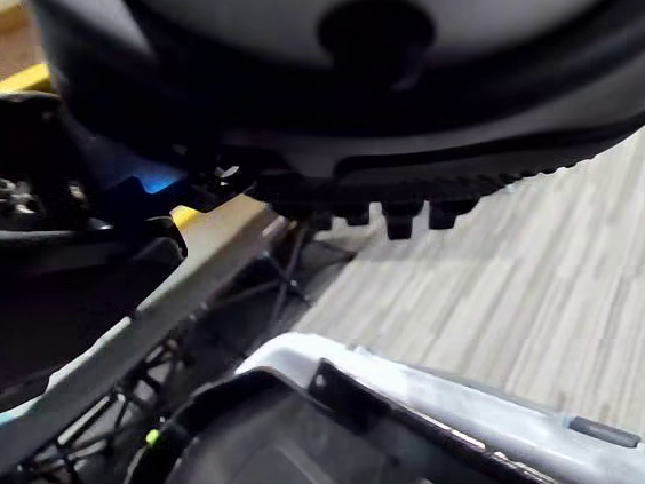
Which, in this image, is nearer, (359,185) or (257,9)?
(257,9)

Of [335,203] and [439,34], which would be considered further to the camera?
[335,203]

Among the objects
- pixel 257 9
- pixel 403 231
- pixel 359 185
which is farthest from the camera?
pixel 403 231

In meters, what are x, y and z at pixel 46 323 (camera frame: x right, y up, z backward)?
(-0.057, -0.017, -0.074)

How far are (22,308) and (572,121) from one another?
0.107 m

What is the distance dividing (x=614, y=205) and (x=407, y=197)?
1.046m

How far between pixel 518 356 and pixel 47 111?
2.849ft

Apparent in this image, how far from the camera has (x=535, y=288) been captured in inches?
31.97

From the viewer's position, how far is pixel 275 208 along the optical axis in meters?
0.082

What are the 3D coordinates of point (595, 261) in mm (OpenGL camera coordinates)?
(643, -46, -778)

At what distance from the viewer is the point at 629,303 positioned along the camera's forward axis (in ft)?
2.225

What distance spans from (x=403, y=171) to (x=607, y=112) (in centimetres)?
3.6

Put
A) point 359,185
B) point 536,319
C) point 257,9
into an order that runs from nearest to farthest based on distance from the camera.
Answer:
1. point 257,9
2. point 359,185
3. point 536,319

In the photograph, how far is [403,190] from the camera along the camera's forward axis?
0.230ft

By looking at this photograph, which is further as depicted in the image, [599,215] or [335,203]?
[599,215]

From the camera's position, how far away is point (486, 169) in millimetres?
66

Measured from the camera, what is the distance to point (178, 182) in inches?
2.92

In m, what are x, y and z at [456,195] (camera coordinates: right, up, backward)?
(0.029, 0.010, -0.073)

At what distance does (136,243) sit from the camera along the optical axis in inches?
3.12

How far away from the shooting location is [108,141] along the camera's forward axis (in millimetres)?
70

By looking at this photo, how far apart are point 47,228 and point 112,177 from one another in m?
0.017

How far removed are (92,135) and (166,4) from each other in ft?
0.114

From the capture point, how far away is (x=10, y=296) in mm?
66
